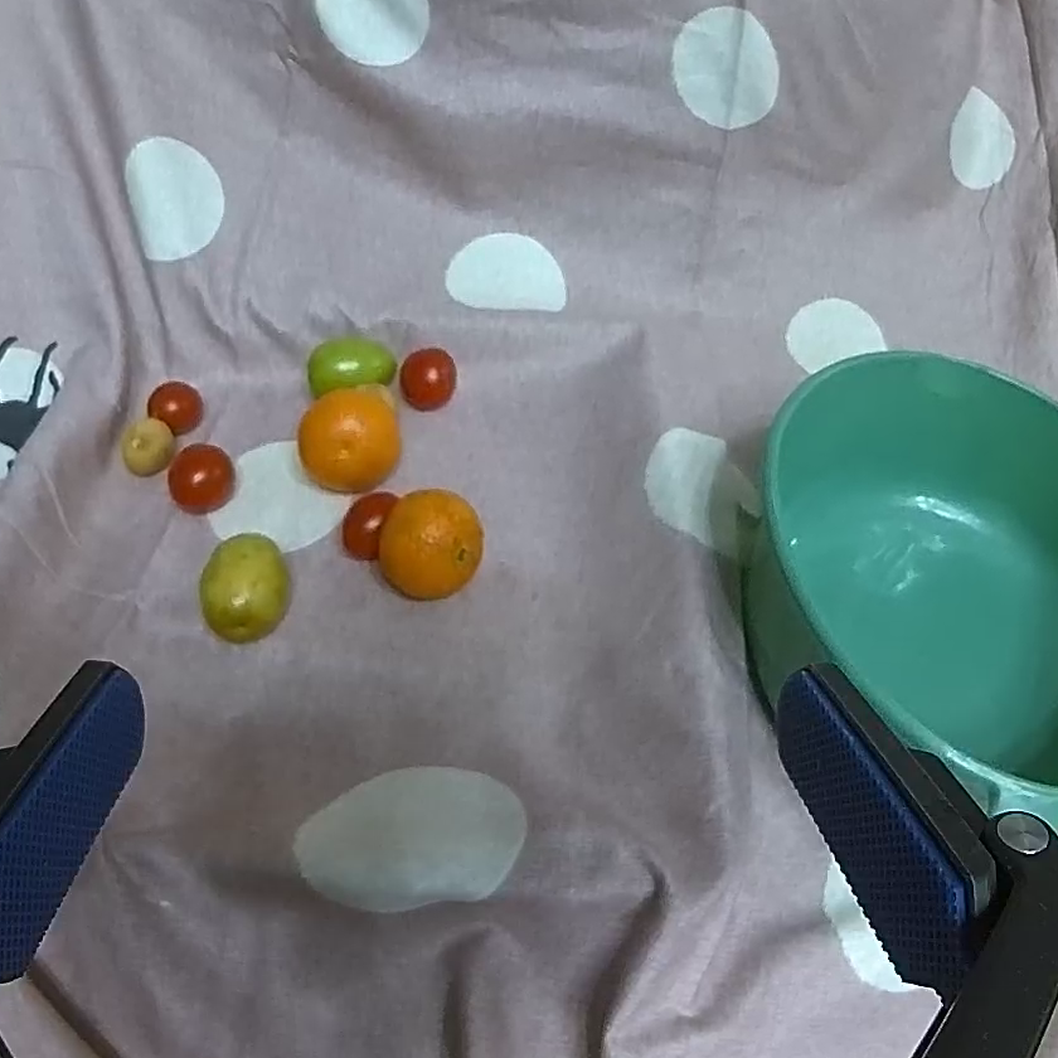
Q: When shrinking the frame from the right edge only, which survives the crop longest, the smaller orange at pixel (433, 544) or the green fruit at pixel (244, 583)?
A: the green fruit
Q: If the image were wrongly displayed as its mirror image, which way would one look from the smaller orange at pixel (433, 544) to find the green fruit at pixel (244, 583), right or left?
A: right
